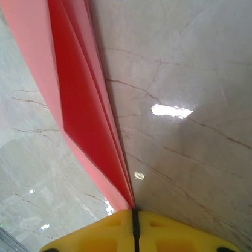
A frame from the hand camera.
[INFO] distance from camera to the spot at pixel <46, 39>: 7.2 cm.
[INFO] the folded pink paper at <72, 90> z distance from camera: 7.4 cm.
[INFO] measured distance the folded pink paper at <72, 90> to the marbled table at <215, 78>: 4.3 cm.
